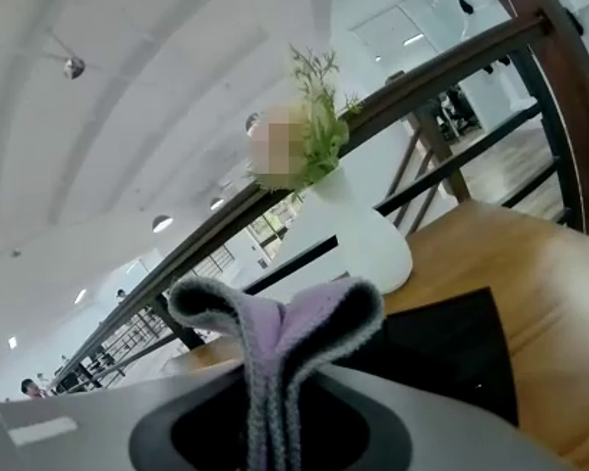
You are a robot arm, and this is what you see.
pixel (441,200) z distance from camera: 6.4ft.
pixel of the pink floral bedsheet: Not visible.
viewer distance to pixel (427,165): 6.0ft.
